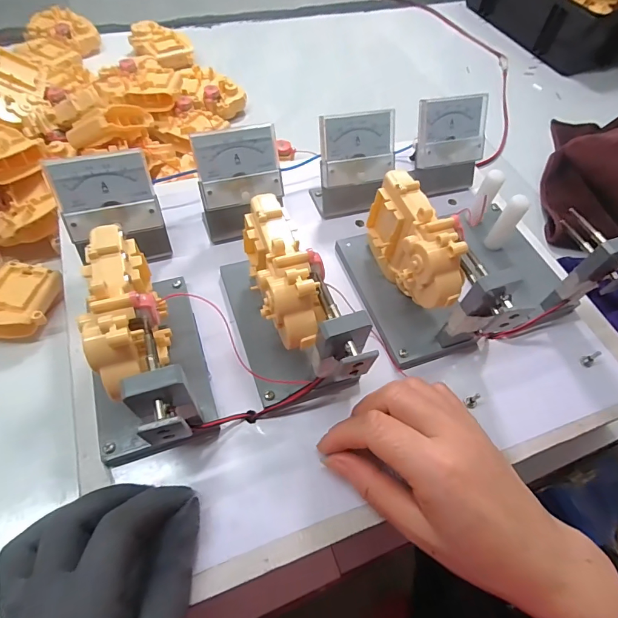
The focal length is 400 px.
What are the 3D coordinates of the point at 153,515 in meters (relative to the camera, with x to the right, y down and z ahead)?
(-0.078, 0.103, 0.200)

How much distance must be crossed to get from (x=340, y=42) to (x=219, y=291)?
57.3cm

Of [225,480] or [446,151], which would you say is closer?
[225,480]

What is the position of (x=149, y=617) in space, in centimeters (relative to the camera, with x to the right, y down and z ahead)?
(-7.3, 14.2, 18.5)

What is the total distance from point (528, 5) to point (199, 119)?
60.1 centimetres

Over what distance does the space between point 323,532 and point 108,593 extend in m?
0.111

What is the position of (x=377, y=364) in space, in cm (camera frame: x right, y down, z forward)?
(5.0, 4.0, 28.9)

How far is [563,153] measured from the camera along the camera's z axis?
0.516m

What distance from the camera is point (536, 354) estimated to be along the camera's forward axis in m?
0.305

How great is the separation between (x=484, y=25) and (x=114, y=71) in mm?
672

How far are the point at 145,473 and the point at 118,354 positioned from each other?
0.083 meters

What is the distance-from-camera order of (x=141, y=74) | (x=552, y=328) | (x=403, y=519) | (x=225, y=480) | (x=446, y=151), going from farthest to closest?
(x=141, y=74) → (x=446, y=151) → (x=552, y=328) → (x=225, y=480) → (x=403, y=519)

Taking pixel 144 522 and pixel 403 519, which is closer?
pixel 144 522

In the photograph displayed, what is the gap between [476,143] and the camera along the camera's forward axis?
368 millimetres

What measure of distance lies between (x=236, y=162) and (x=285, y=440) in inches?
8.19

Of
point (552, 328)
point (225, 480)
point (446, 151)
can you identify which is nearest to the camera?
point (225, 480)

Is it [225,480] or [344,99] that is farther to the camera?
[344,99]

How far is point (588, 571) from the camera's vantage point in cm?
20.4

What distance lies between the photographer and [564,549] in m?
0.206

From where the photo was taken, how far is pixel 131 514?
0.195 m

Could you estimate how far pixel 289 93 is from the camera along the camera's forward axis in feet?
1.920

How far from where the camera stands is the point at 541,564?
7.66 inches

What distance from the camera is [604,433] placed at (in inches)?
13.80
